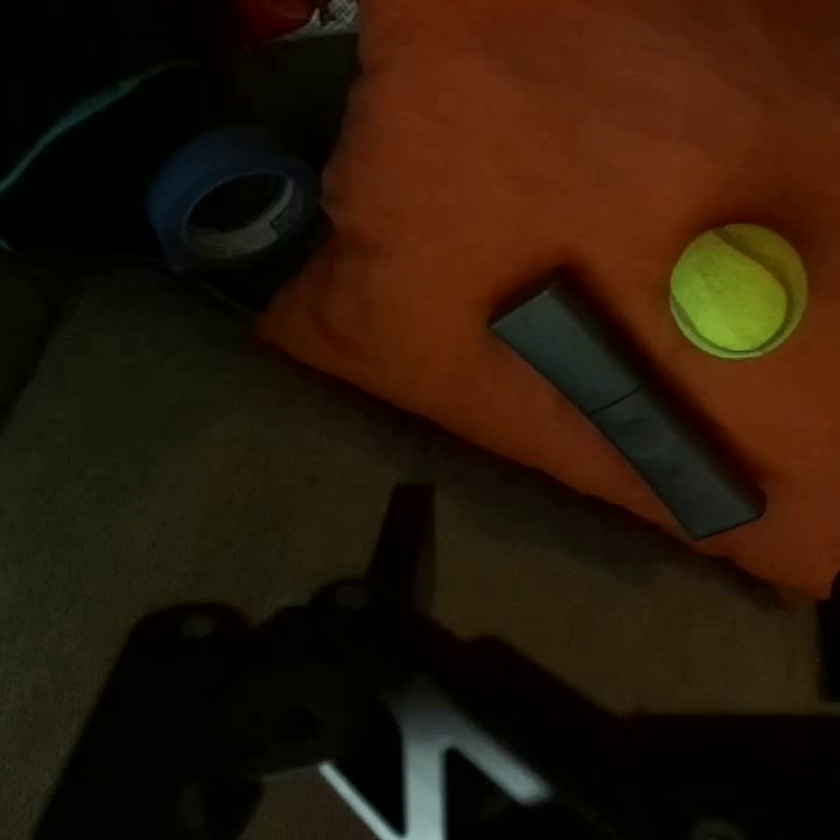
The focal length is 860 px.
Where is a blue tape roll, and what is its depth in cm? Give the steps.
Position in the image: (180, 204)
Opposite edges: (149, 224), (313, 169)
Size in the image = √((313 − 149)² + (224 − 169)²) = 173 px
Real size ≈ 10.5 cm
Distance = focal length × real size ÷ size in the image = 860 × 10.5 ÷ 173 = 52.2 cm
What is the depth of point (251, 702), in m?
0.110
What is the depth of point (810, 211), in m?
0.404
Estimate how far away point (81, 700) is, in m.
0.445
